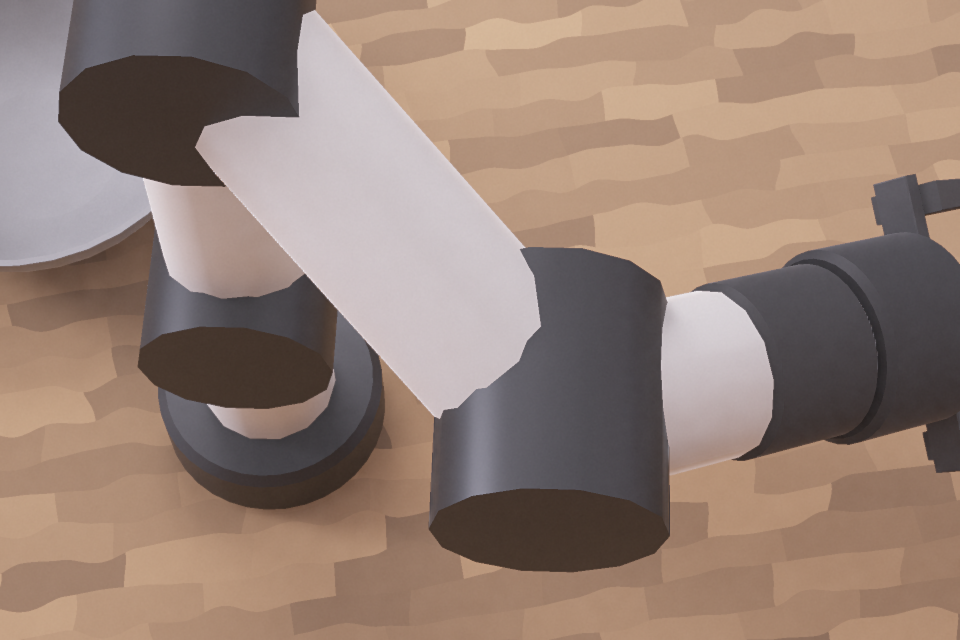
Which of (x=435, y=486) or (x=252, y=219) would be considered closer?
(x=435, y=486)

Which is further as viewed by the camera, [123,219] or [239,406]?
[123,219]

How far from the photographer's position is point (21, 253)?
36.54 inches

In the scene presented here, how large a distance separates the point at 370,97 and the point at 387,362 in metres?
0.086

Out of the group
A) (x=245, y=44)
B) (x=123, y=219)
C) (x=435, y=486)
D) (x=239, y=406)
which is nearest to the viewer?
(x=245, y=44)

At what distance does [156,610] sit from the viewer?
86.4 cm

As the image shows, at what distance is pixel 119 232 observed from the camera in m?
0.884

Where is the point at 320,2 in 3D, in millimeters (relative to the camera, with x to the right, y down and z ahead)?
(-82, -164, 1010)

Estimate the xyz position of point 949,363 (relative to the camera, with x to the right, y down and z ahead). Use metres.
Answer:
(0.165, 0.015, 0.688)

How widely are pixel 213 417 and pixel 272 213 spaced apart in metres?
0.269

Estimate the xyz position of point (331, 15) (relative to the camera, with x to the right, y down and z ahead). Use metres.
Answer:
(-0.076, -0.157, 1.006)

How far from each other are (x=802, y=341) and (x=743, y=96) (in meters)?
0.346

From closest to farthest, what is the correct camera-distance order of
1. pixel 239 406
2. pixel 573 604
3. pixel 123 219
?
pixel 239 406 → pixel 573 604 → pixel 123 219

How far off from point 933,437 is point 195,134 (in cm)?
30.3

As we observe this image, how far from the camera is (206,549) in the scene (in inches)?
34.52

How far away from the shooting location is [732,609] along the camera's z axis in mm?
863

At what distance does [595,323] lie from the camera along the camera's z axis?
61.8 centimetres

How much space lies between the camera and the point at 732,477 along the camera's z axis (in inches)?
35.09

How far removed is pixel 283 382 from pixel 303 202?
0.183 metres

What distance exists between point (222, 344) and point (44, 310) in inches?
8.38

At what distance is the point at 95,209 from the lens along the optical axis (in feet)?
3.115

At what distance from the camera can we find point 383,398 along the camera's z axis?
88.9 cm

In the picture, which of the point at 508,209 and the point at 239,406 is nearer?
the point at 239,406
